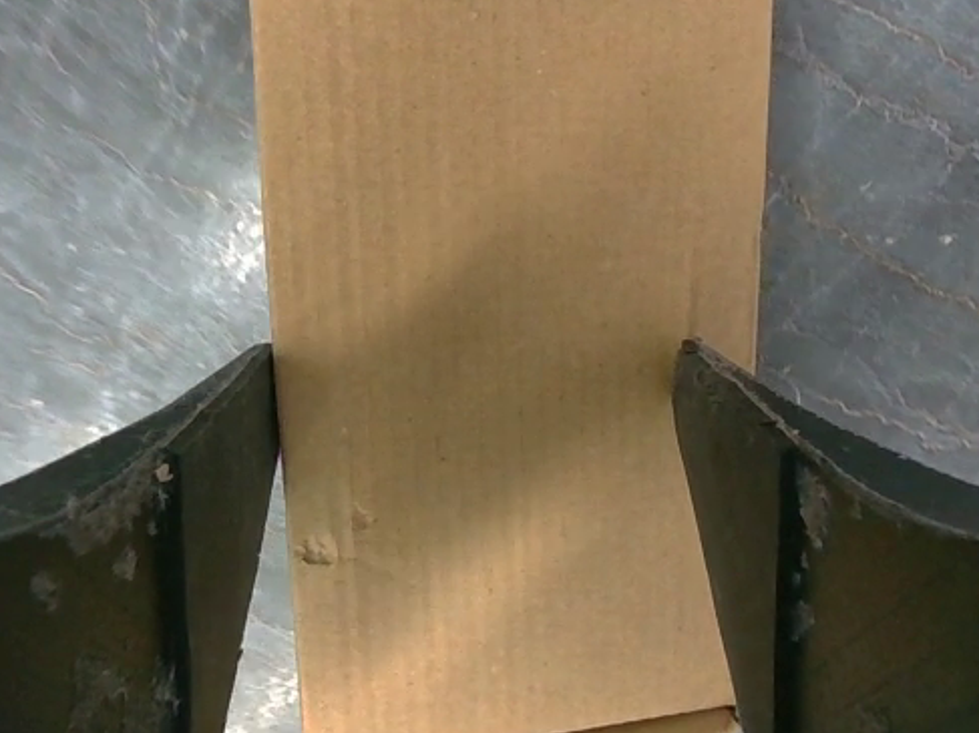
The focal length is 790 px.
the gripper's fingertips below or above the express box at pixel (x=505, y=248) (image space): below
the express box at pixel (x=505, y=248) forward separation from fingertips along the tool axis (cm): 1
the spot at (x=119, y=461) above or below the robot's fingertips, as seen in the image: below
